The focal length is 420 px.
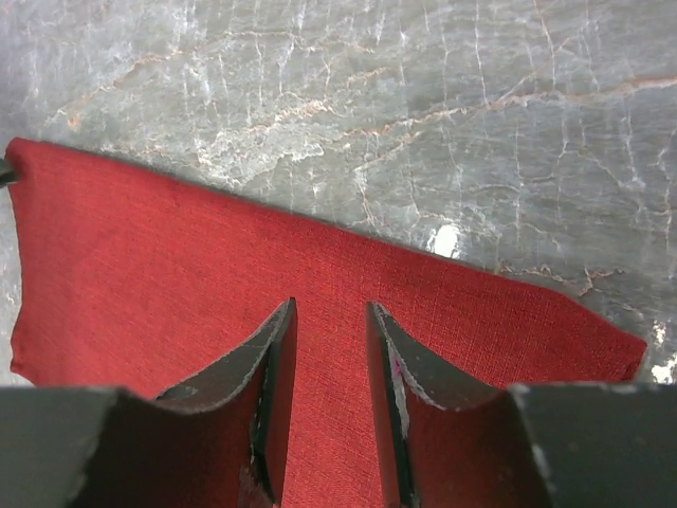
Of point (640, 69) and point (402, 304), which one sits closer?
point (640, 69)

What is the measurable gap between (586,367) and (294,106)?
0.573ft

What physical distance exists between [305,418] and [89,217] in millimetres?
243

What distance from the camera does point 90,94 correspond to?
0.33m

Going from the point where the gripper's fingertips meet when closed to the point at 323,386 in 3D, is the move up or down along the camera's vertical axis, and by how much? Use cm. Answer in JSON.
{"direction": "down", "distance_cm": 4.6}

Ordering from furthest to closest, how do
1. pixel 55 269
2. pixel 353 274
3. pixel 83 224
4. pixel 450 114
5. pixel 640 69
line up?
pixel 55 269, pixel 83 224, pixel 353 274, pixel 450 114, pixel 640 69

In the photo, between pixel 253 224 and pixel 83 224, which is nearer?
pixel 253 224

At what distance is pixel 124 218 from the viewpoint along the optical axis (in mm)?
302

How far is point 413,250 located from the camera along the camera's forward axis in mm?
183

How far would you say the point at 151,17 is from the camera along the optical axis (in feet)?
0.91

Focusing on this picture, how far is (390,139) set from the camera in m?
0.18

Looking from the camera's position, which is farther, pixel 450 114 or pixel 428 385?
pixel 450 114

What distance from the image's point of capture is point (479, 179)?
0.16 meters

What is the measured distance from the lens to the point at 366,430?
199 mm

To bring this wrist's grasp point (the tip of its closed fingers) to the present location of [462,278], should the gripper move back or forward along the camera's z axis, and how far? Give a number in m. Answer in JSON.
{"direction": "forward", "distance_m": 0.020}

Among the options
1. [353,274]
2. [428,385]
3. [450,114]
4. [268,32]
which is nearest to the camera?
[428,385]

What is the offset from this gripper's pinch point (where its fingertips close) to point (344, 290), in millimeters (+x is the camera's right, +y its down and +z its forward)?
(6, -4, 47)

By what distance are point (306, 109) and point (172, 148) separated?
11.3 cm

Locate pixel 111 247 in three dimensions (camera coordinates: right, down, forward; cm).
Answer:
(-17.2, -0.6, 31.5)

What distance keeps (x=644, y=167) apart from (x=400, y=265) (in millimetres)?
94

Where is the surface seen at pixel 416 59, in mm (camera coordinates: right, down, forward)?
(34, -83, 175)

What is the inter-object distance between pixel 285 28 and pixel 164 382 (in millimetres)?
239

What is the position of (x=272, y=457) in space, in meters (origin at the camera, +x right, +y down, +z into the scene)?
(-0.014, 0.045, 0.091)

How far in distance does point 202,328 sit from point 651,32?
25.6 cm

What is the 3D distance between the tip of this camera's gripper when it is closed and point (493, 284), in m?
0.07

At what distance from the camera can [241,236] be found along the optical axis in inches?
9.18

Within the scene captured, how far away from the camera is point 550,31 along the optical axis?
0.15 metres
